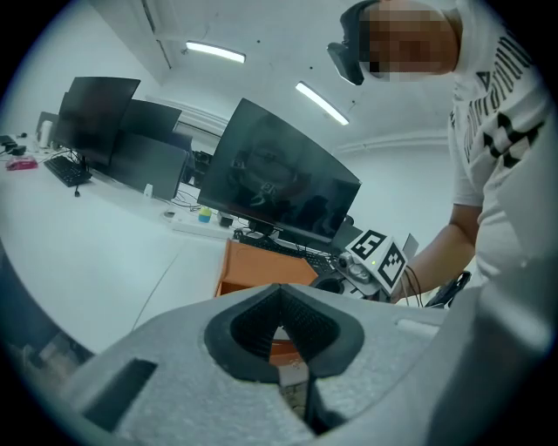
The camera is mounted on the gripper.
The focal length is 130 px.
(1) What is the distance between the camera and pixel column 231, row 137?
Solution: Somewhere near 35.4 cm.
(2) What is the distance between the camera and pixel column 227, row 287?
Solution: Somewhere near 21.1 cm.
(3) What is the distance between the camera and pixel column 298, row 131?
Solution: Somewhere near 40.8 cm.
(4) What is the distance between the camera and pixel column 224, row 220?
Solution: Somewhere near 49.4 cm.
(5) What is the distance between the camera and pixel column 294, row 277?
Solution: Somewhere near 29.8 cm.
(6) What is the distance between the camera and pixel column 327, row 137?
Solution: Somewhere near 327.6 cm.
(7) Pixel column 224, row 220 from pixel column 294, row 277, distance?
Solution: Just about 34.5 cm.
(8) How far apart, point to point, are pixel column 231, row 137 and pixel column 327, row 137?
Solution: It's about 392.2 cm.
